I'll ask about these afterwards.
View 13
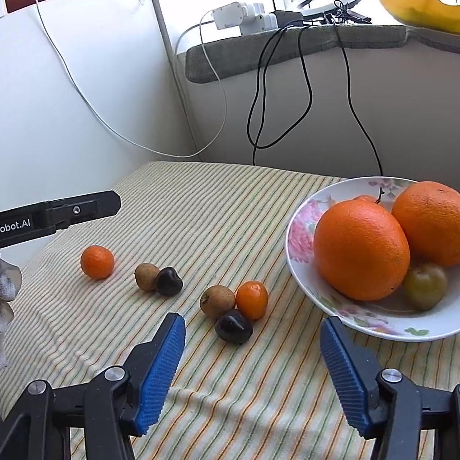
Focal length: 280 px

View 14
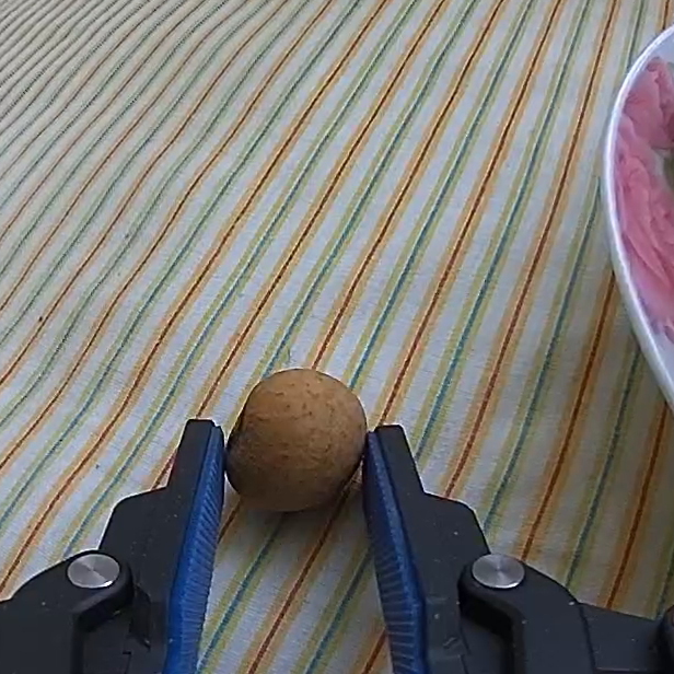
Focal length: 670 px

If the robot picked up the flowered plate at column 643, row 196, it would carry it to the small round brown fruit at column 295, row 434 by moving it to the left in the frame.
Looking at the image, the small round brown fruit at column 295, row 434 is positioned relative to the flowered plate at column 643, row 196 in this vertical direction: down.
